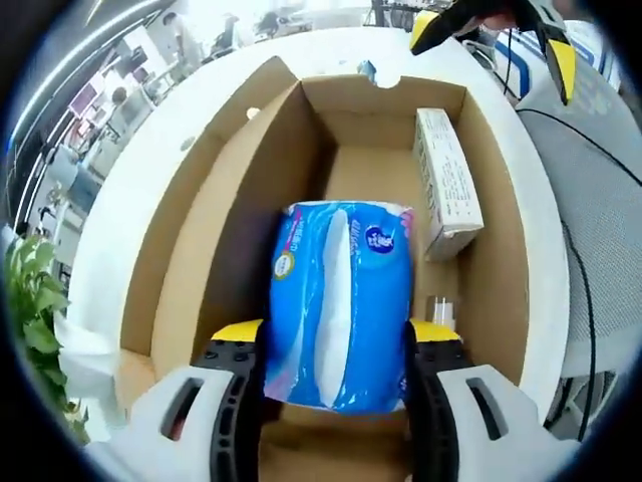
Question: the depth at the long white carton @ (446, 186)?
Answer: Looks like 12.0 centimeters.

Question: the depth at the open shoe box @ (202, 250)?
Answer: Looks like 11.6 centimeters.

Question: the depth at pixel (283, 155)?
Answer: Looks like 15.3 centimeters.

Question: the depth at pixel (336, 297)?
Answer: Looks like 10.5 centimeters.

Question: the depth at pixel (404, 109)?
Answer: Looks like 16.2 centimeters.

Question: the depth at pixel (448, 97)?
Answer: Looks like 13.5 centimeters.

